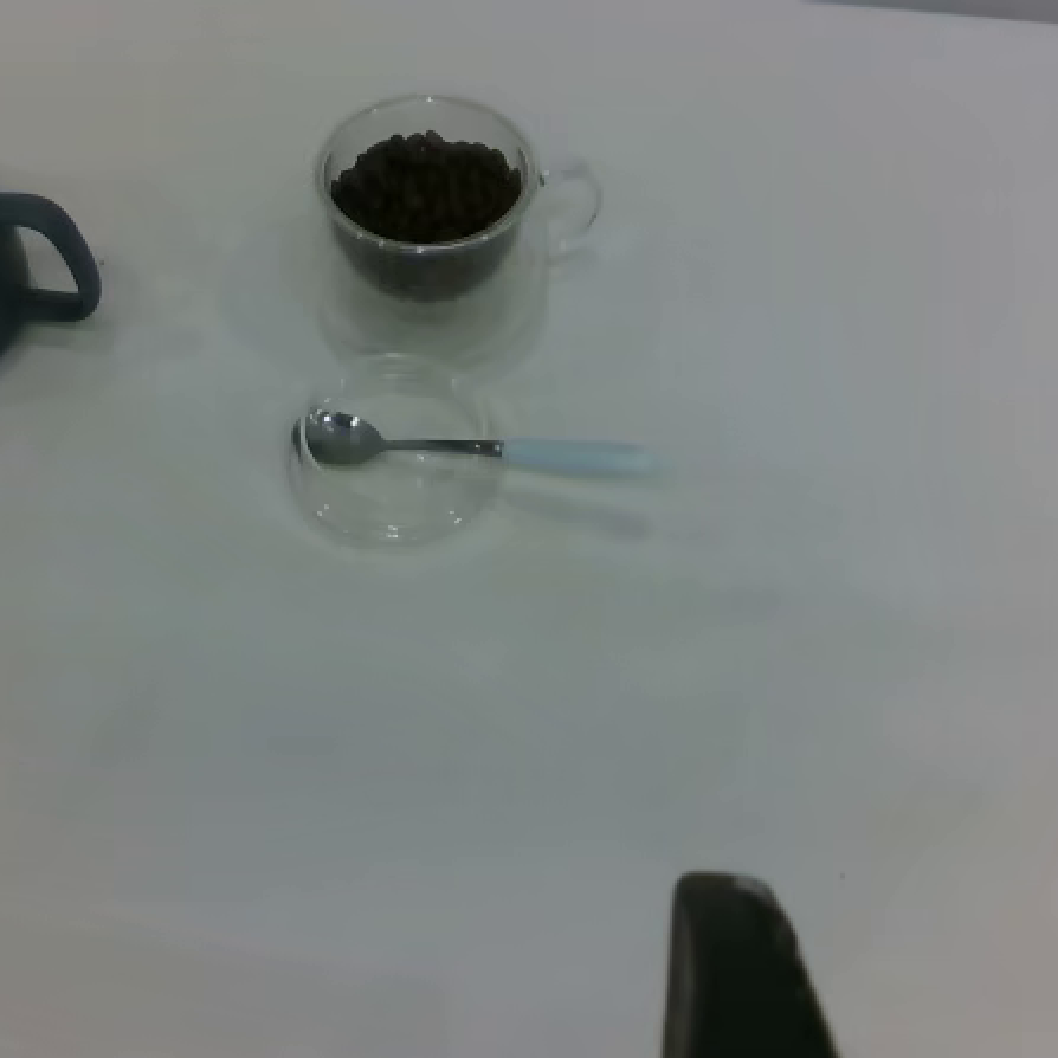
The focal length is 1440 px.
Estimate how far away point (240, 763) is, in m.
0.498
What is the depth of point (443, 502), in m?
0.554
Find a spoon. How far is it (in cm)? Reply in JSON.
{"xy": [339, 439], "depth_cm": 56.8}
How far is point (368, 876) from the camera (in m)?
0.477
